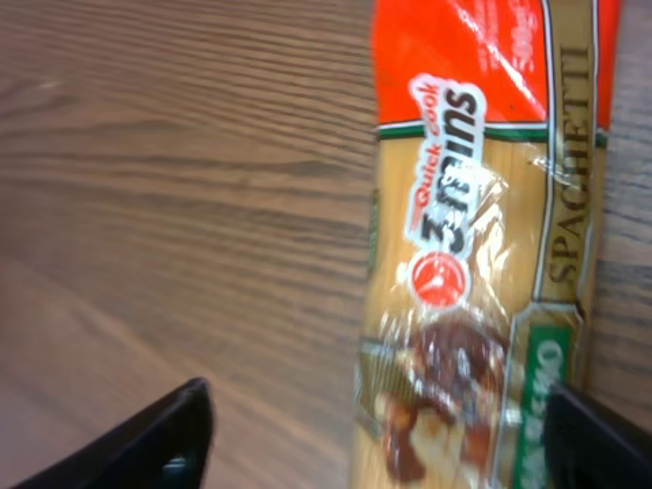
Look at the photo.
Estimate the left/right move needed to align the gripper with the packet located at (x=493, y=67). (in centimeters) Right 3.4 cm
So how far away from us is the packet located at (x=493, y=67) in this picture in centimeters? Roughly 12.7 cm
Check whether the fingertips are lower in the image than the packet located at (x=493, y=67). Yes
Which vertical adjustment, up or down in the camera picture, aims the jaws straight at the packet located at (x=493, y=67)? Up
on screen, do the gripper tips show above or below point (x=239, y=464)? Above
